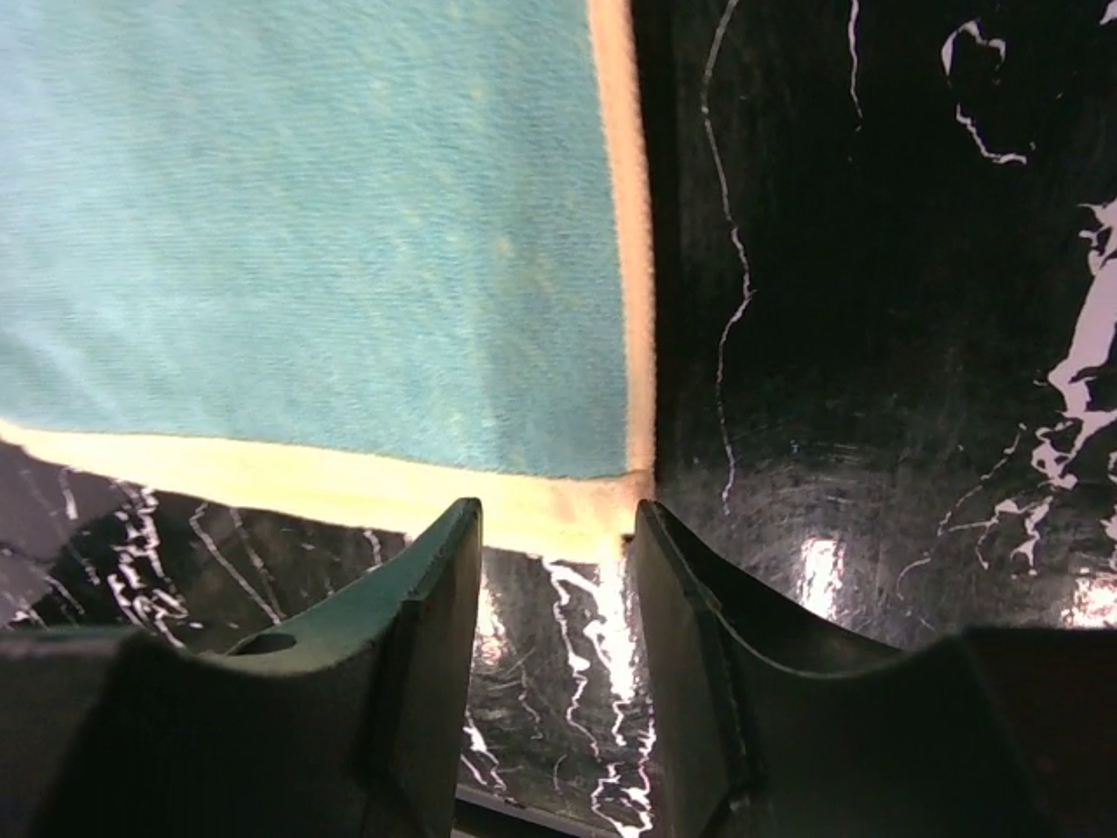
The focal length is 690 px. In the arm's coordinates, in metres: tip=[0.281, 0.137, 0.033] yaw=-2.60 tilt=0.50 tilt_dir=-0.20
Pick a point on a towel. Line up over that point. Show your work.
Towel: at (327, 243)
Going straight down, the gripper lands at: (583, 475)
Offset right in the picture ≈ -0.062 m
Offset up in the picture ≈ 0.050 m
Picture right, in the arm's axes = (cos(yaw), sin(yaw)) = (cos(-2.60), sin(-2.60)) = (-0.857, -0.516)
Picture up, in the arm's axes = (-sin(yaw), cos(yaw)) = (0.516, -0.857)
Move = offset right * picture right + offset up * picture up = -0.062 * (-0.857, -0.516) + 0.050 * (0.516, -0.857) = (0.079, -0.011) m
New position = tip + move = (0.281, 0.137) + (0.079, -0.011) = (0.360, 0.126) m
Distance to move = sqrt(0.079^2 + (-0.011)^2) = 0.080 m
Lined up to begin with (within 0.02 m)? 0.080 >= 0.02, so no
